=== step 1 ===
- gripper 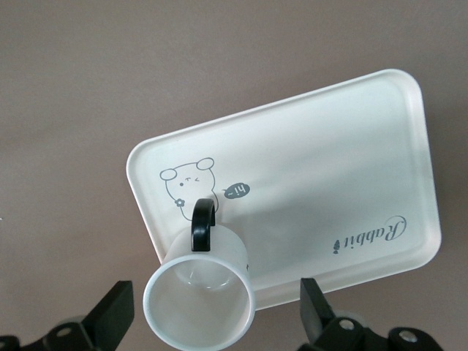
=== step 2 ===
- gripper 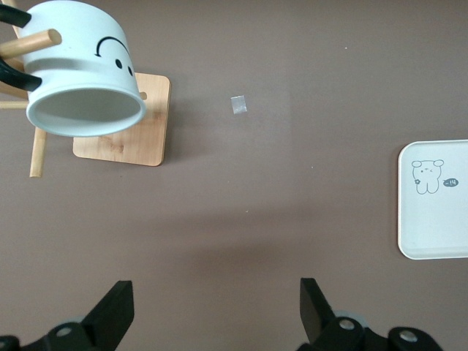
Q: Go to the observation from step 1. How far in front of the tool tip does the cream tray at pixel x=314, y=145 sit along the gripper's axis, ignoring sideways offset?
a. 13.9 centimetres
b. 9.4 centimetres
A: a
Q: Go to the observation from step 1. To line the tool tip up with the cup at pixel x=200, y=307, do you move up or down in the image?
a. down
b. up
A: a
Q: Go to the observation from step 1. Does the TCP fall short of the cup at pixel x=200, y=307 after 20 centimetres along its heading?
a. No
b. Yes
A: a
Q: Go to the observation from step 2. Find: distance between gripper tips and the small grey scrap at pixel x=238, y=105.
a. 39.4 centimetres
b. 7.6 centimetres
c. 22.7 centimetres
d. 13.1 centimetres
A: a
